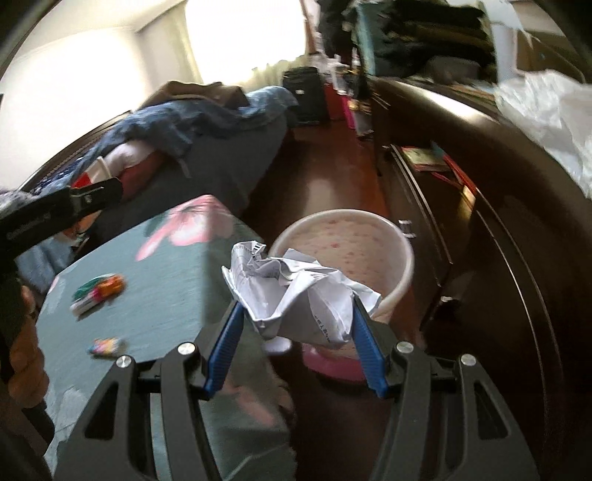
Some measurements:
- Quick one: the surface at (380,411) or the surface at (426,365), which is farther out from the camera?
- the surface at (380,411)
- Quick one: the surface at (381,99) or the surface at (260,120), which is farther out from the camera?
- the surface at (260,120)
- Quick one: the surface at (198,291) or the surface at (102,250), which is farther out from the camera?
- the surface at (102,250)
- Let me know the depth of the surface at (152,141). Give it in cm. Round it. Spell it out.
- forty-eight centimetres
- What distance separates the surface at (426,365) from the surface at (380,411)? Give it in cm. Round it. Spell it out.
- fifty-seven centimetres
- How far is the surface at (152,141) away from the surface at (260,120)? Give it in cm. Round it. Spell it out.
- eighty-one centimetres
